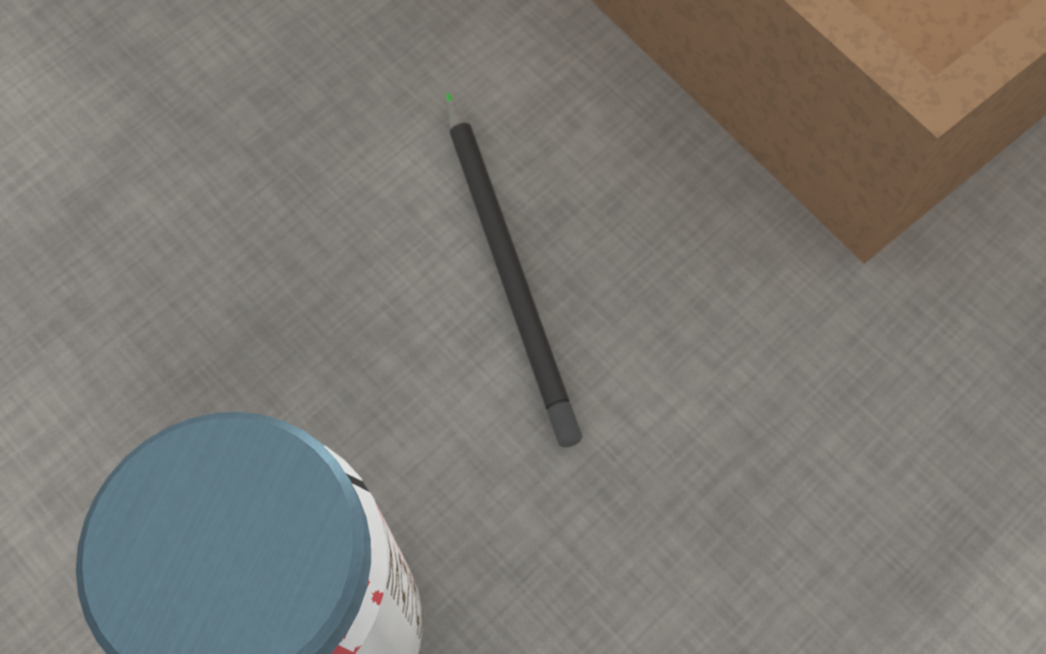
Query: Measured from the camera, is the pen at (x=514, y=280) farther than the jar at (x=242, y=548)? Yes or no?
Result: yes
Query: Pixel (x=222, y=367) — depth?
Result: 0.365 metres
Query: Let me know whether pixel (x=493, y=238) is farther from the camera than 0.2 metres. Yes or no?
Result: yes
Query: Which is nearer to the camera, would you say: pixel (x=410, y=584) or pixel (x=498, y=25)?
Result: pixel (x=410, y=584)
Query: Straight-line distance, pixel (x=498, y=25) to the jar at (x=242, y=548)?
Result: 0.235 metres
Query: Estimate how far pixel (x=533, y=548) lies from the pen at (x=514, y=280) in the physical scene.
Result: 0.081 metres
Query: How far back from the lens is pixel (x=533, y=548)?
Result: 0.343 metres
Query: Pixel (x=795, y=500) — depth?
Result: 0.347 metres
